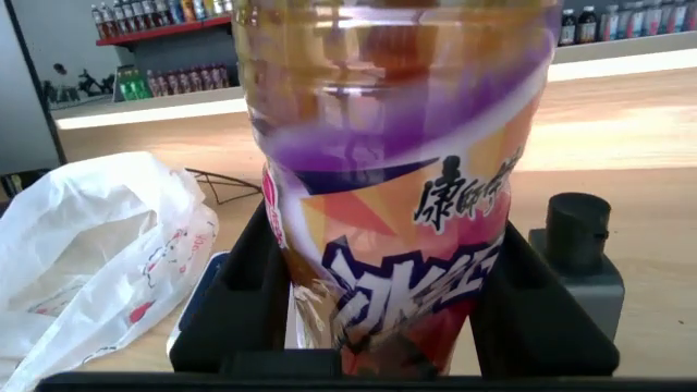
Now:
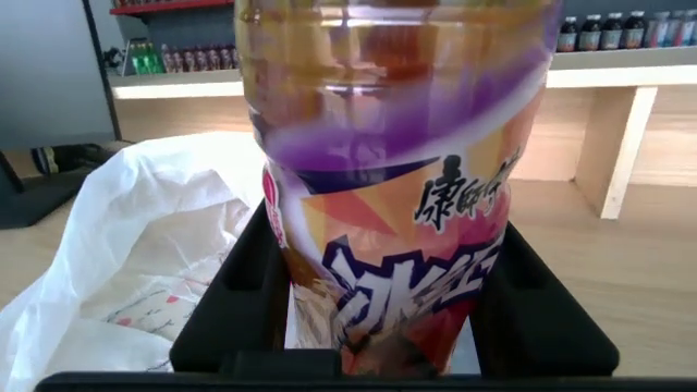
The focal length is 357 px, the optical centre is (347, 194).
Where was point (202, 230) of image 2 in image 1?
[125, 236]
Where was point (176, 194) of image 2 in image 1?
[106, 207]
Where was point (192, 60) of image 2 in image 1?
[175, 83]
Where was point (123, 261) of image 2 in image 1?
[51, 265]
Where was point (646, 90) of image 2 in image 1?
hidden
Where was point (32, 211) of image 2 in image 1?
out of view
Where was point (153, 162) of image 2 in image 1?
[76, 182]
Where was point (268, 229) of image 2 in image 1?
on the gripper
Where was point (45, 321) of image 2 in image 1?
out of view
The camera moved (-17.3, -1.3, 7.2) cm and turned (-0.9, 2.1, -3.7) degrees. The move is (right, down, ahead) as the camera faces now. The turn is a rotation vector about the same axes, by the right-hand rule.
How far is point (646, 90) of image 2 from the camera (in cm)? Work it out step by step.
Same point in image 1: hidden, so can't triangulate
Depth by eye: about 35.1 cm
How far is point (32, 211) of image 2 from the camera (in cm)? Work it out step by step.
Same point in image 1: out of view, so can't triangulate
Depth by eye: about 56.2 cm
